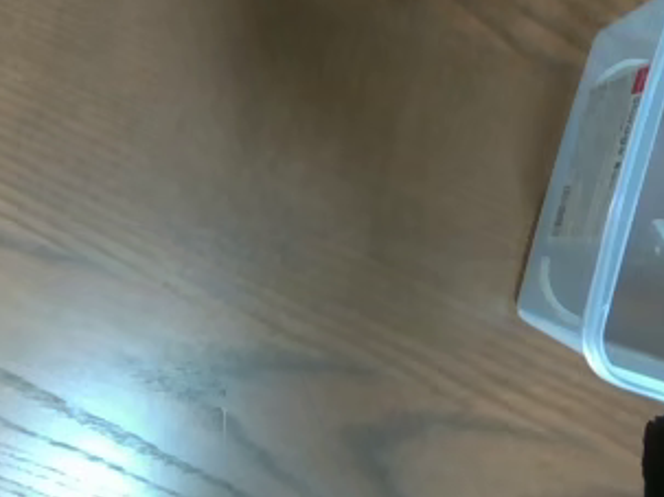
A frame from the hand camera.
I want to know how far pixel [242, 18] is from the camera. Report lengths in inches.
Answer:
The depth is 13.8 in.
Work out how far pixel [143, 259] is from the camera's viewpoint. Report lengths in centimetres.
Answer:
About 34.7 cm.
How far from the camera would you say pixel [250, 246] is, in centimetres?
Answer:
It's roughly 35.6 cm from the lens.
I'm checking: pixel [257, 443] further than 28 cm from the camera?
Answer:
yes
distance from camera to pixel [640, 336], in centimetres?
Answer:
Looks like 39.3 cm.
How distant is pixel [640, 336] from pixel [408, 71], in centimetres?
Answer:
It comes to 18.9 cm.
